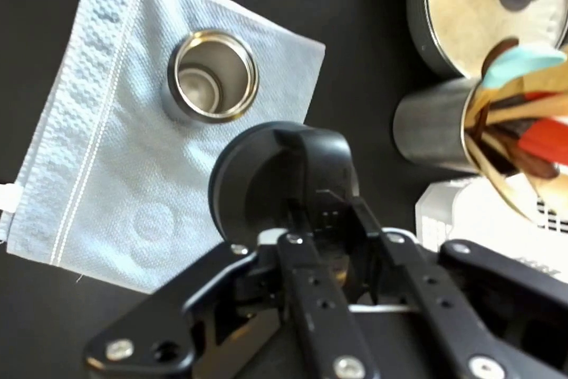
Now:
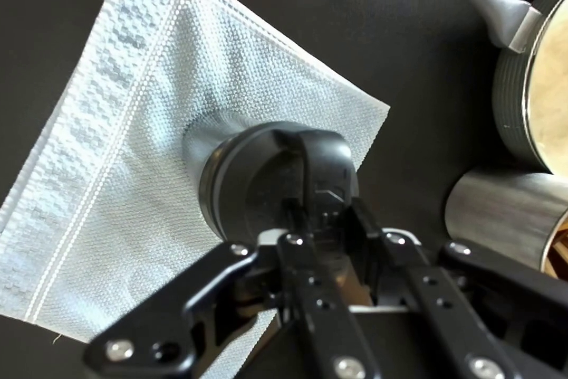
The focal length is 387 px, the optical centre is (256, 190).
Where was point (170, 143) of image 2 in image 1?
[151, 97]
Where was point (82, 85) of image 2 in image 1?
[75, 56]
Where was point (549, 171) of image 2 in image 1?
[464, 75]
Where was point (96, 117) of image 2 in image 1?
[89, 81]
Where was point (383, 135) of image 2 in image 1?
[325, 71]
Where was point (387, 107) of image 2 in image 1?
[323, 46]
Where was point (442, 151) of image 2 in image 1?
[378, 80]
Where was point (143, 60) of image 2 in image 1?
[120, 32]
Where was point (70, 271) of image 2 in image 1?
[84, 215]
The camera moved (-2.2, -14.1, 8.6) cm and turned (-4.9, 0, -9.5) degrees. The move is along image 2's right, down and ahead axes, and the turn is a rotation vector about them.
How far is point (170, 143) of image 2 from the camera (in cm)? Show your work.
In image 1: (151, 97)
Lens distortion: small
Without the rotation = (151, 97) rotated by (4.9, 0, 9.5) degrees = (168, 45)
Shift in y = 45 − 143 = -98 px
Pixels from centre = 45 − 190 = -145 px
Depth = (focal length × move down − pixels from centre × move ahead) ÷ shift = (387 × (-14.1) − (-145) × 8.6) ÷ (-98) = (-5456.7 − (-1247)) ÷ (-98) = -4209.7 ÷ (-98) = 43.0 cm
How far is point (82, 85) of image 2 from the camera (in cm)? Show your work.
In image 1: (75, 56)
Lens distortion: small
Without the rotation = (75, 56) rotated by (4.9, 0, 9.5) degrees = (97, -12)
Shift in y = -12 − 85 = -97 px
Pixels from centre = -12 − 190 = -202 px
Depth = (focal length × move down − pixels from centre × move ahead) ÷ shift = (387 × (-14.1) − (-202) × 8.6) ÷ (-97) = (-5456.7 − (-1737.2)) ÷ (-97) = -3719.5 ÷ (-97) = 38.3 cm
